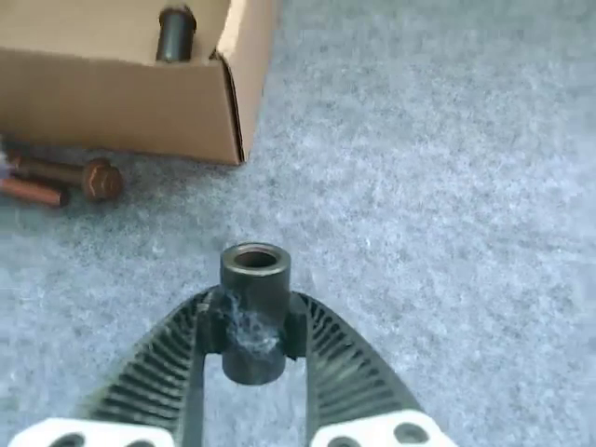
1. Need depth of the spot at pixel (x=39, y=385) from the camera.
about 16.2 cm
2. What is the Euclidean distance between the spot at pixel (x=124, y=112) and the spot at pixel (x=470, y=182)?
about 15.8 cm
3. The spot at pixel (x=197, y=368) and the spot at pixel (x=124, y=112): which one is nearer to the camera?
the spot at pixel (x=197, y=368)
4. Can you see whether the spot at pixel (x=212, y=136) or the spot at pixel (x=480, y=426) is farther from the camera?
the spot at pixel (x=212, y=136)
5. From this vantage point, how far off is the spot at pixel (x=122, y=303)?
about 17.6 cm
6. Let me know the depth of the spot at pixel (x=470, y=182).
about 19.8 cm
